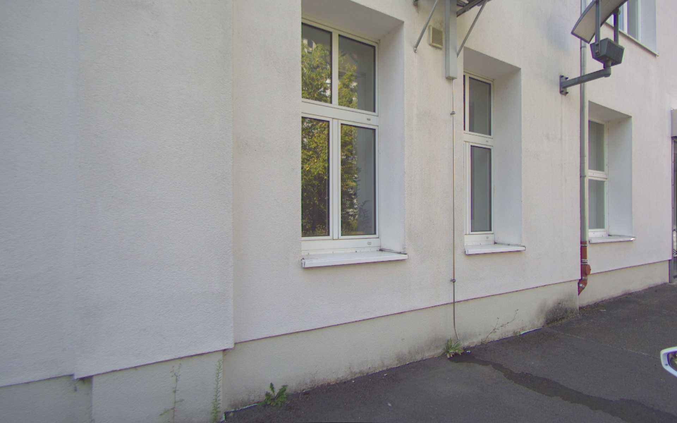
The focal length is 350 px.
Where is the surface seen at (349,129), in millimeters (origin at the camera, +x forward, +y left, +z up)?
(3606, -85, 839)

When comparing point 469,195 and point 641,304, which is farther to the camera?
point 641,304

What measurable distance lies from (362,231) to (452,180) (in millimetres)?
1148

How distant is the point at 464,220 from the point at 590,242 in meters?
3.66

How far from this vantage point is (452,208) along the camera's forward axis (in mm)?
3797

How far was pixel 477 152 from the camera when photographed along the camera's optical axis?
480 cm

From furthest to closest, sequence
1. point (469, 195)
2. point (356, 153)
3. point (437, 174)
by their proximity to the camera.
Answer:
point (469, 195), point (356, 153), point (437, 174)

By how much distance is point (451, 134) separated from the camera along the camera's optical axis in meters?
3.81

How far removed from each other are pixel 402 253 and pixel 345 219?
746mm

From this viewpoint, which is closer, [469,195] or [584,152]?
[469,195]

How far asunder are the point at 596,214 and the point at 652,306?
1996 millimetres

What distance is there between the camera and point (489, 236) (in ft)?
16.1

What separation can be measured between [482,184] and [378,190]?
2.13m

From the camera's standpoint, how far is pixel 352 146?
426 cm

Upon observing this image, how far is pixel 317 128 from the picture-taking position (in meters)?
3.19

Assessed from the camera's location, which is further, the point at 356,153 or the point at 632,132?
the point at 632,132

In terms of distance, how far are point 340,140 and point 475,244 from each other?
7.92 feet

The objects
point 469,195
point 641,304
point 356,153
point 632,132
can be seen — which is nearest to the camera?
point 356,153

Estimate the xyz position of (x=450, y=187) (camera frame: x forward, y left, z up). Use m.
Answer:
(3.79, -1.20, 0.29)

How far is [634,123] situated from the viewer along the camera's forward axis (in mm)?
6932

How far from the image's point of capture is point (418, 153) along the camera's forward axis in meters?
3.55

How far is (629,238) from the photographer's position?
6755 millimetres

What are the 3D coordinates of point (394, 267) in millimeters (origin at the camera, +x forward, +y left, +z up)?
(3315, -506, -489)
